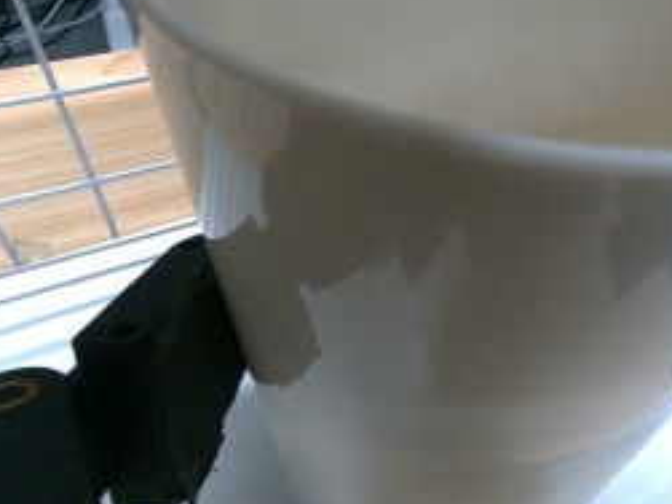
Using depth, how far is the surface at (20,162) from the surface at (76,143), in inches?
Close to 3.0 inches.
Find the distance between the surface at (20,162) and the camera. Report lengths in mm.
225 millimeters.
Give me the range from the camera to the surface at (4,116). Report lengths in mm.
It's 245 millimeters away.
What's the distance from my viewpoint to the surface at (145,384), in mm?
Close to 72 millimeters.
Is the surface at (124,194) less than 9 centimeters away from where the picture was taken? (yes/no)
No
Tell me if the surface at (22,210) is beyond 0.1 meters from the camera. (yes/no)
Yes
